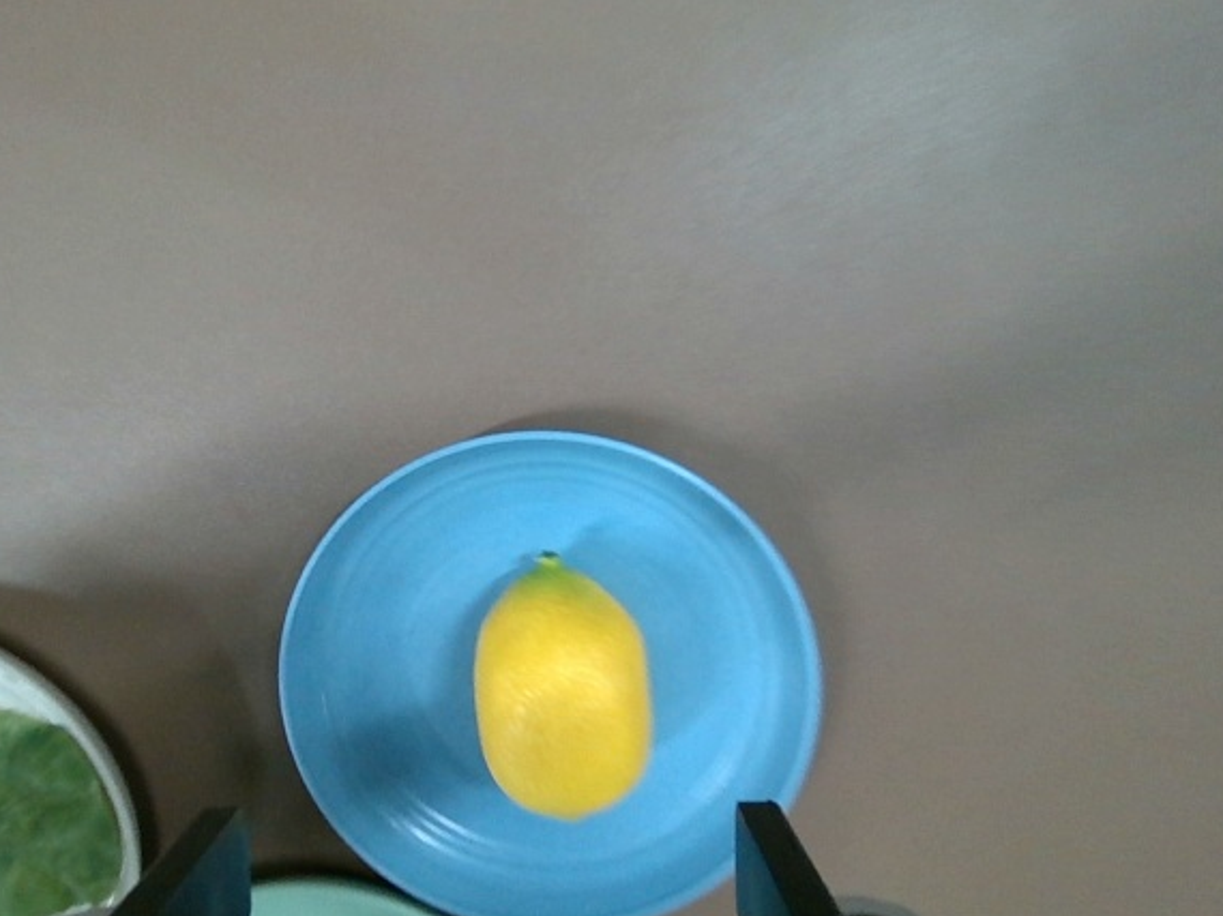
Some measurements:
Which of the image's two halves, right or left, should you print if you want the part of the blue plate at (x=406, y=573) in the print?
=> left
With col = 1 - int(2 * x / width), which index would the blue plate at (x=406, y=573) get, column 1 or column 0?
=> column 1
